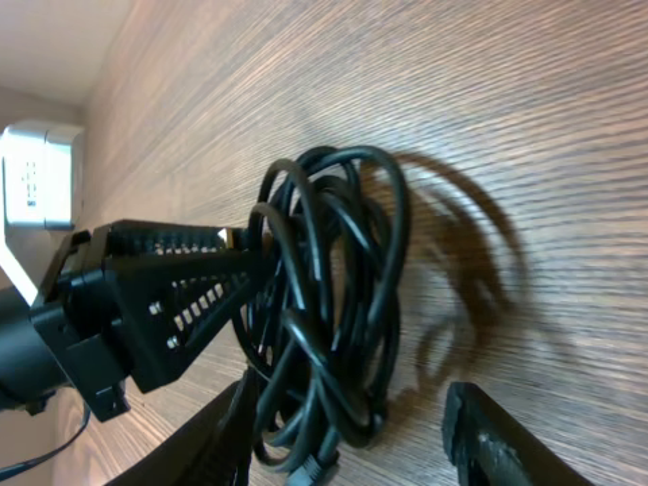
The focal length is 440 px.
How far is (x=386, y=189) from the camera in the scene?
188 mm

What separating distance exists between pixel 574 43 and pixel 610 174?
0.043 m

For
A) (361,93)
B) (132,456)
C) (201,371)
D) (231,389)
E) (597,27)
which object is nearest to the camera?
(231,389)

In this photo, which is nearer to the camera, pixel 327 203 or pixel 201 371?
pixel 327 203

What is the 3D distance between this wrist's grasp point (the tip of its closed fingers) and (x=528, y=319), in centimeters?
6.9

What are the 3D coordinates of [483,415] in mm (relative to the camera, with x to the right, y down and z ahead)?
(28, 30, 74)

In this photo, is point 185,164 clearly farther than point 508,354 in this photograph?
Yes

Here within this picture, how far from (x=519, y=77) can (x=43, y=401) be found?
0.862 feet

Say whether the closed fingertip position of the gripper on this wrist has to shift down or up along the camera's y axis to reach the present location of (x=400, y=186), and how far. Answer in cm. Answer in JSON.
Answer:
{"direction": "up", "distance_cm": 5.4}

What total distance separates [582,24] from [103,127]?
73.8 cm

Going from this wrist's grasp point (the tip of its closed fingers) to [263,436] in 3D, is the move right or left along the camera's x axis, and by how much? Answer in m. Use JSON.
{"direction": "left", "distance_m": 0.031}

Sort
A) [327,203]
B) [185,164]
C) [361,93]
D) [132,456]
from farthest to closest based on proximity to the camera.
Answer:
[132,456], [185,164], [361,93], [327,203]

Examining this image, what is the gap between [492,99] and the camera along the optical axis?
0.149 m

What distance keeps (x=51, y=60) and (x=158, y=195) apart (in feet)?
1.636

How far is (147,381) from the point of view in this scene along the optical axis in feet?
0.704

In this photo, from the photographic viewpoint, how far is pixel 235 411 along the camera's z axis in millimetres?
79

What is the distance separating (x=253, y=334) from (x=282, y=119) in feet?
0.412

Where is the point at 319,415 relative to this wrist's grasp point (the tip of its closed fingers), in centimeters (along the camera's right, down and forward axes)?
(-0.8, 2.4, 5.4)

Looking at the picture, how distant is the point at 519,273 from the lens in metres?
0.136

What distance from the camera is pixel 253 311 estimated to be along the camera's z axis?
238mm

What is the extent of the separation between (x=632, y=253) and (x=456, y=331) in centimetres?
6.3

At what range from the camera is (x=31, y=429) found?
84.2cm

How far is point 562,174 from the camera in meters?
0.127

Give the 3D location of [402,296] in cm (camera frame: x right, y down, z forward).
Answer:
(3.2, 2.2, 17.6)

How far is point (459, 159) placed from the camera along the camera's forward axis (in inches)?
6.22

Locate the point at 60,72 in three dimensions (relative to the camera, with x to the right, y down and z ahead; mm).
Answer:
(-464, -302, 802)
